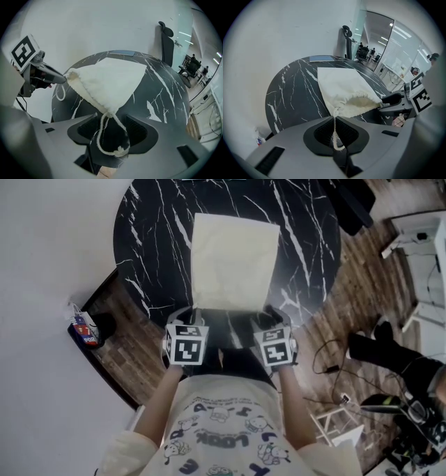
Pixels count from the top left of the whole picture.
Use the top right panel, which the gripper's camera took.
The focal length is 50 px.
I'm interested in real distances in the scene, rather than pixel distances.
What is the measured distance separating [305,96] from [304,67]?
242 mm

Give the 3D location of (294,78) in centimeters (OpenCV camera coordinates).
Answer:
(-19.7, -6.0, 22.4)

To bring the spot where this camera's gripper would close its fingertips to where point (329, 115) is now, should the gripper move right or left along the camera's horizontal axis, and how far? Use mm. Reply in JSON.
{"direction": "left", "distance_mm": 22}

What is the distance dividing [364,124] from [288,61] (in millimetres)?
582

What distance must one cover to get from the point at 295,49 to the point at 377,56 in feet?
17.565

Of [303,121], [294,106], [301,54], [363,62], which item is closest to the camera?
[303,121]

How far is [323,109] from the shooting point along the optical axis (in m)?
0.149

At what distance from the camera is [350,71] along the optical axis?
0.955 feet

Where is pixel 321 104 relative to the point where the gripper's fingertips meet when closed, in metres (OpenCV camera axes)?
(-0.049, -0.008, 0.050)

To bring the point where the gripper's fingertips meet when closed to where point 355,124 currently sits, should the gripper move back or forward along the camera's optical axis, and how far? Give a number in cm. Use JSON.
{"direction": "back", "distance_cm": 4.3}

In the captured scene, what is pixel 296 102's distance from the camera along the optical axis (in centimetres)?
14.7

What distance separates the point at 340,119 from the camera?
8.9 centimetres

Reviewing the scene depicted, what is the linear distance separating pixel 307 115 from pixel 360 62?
4.619 feet

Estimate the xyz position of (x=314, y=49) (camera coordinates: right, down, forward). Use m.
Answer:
(-0.218, -0.457, 0.479)

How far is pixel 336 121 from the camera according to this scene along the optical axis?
0.096 m

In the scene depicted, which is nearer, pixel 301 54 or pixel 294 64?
pixel 294 64

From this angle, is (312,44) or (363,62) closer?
(312,44)

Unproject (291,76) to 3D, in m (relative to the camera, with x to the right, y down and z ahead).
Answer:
(-0.226, -0.075, 0.232)

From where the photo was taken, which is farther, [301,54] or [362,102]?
[301,54]

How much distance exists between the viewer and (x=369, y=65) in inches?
117.61

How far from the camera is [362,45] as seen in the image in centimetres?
258.4

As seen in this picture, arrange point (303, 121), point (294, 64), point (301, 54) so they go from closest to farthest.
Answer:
point (303, 121)
point (294, 64)
point (301, 54)

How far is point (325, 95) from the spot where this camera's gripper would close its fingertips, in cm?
7.9

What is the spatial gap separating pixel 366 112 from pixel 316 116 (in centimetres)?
16.6

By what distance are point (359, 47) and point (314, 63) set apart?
3740mm

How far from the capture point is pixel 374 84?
289 millimetres

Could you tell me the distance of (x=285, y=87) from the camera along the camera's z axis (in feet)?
0.585
